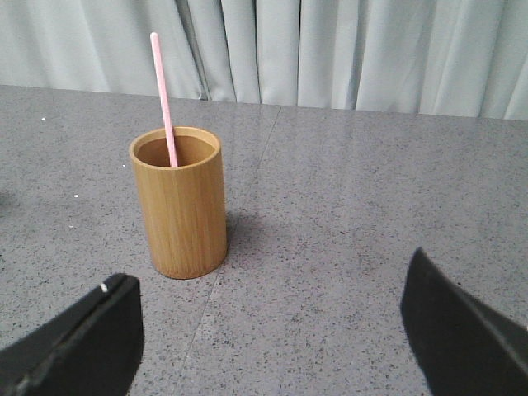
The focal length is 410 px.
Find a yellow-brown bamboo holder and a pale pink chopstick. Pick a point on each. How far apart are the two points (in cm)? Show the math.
Yellow-brown bamboo holder: pixel (182, 197), depth ≈ 34.9 cm
Pale pink chopstick: pixel (154, 39), depth ≈ 35.1 cm
Difference across the image ≈ 13.8 cm
Depth difference = 35.1 − 34.9 = 0.2 cm
Total distance = √(difference across the image² + depth difference²) = √(13.8² + 0.2²) = 13.8 cm
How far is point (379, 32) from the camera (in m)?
0.679
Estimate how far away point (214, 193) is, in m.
0.369
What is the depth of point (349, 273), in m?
0.414
